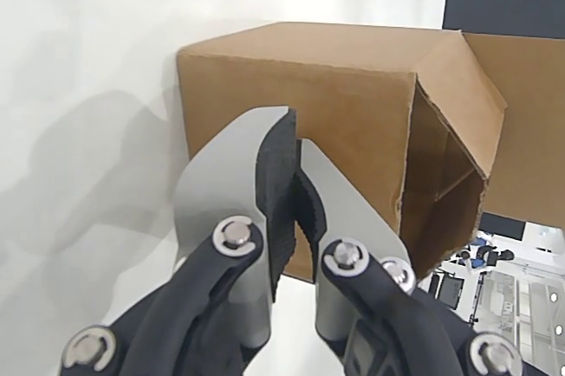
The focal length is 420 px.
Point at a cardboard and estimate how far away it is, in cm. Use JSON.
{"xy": [471, 146], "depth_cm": 12.6}
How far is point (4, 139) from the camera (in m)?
0.098
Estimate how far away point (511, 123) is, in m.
0.170
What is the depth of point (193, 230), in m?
0.091
